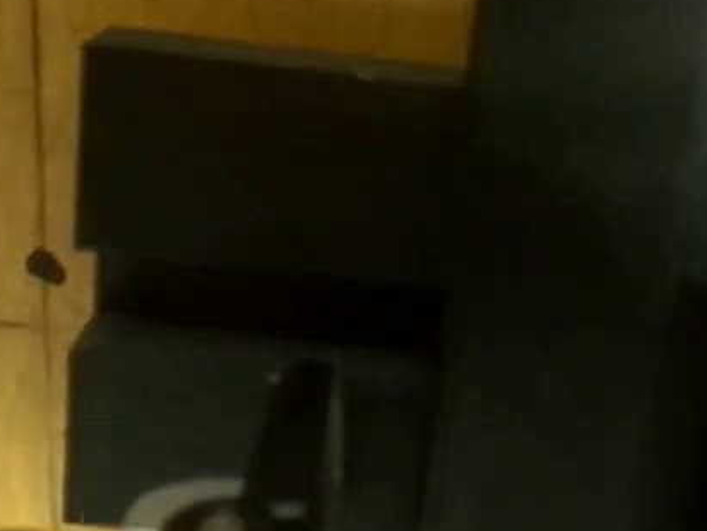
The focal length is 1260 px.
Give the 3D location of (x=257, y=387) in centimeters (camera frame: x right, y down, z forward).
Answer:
(-1.2, 1.6, 16.5)

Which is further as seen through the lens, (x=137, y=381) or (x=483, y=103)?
(x=137, y=381)

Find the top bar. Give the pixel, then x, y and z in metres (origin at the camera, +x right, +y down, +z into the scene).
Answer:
(618,202), at (0.029, -0.007, 0.137)

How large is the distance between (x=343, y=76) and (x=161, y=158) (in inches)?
0.98

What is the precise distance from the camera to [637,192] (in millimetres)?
136

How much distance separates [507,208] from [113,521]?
7.3 cm

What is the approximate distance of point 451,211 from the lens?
0.153 metres

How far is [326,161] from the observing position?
153 millimetres

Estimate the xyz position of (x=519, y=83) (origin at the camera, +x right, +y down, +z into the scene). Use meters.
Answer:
(0.018, -0.020, 0.134)

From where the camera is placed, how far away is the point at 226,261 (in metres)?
0.160

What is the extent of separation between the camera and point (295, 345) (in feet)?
0.538

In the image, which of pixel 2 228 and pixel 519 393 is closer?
pixel 519 393

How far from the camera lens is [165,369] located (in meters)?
0.166

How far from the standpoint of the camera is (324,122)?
0.151 meters

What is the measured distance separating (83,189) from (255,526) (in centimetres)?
5.8

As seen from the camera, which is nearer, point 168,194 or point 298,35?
point 168,194

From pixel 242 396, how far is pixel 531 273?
0.045m

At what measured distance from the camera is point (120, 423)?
0.554 ft
